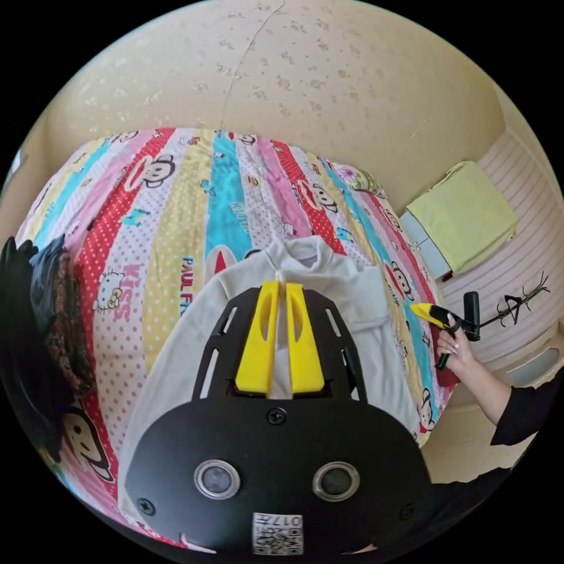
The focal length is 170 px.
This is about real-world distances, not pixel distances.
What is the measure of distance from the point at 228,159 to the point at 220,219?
0.382 meters

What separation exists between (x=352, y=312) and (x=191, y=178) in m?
0.629

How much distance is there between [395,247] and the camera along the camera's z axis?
785 mm

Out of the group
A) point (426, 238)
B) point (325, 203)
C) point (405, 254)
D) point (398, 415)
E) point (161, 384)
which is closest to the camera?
point (161, 384)

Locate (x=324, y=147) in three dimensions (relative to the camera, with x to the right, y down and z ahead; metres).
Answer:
(0.282, -0.984, 0.896)

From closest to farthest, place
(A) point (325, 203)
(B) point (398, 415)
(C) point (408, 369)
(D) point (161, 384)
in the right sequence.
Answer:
(D) point (161, 384) < (B) point (398, 415) < (C) point (408, 369) < (A) point (325, 203)

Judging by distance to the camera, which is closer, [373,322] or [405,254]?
[373,322]

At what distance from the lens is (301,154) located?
0.836 metres

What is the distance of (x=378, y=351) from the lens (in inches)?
15.81

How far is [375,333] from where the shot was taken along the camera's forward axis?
427mm

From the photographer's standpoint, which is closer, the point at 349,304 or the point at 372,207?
the point at 349,304

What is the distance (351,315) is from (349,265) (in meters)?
0.188

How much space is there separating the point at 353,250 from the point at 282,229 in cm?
28.0

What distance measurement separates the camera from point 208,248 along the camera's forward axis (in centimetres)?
34.2

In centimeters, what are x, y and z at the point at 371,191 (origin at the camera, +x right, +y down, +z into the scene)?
(64.0, -70.2, 100.1)

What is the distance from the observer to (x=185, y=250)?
314mm

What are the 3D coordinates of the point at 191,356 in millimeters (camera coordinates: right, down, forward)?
(-156, 117, 240)

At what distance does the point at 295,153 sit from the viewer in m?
0.807

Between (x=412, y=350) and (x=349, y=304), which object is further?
(x=412, y=350)

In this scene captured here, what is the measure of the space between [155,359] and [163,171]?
0.578 m

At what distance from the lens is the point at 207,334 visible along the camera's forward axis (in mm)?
267

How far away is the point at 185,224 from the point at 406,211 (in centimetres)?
234.4

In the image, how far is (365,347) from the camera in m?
0.397
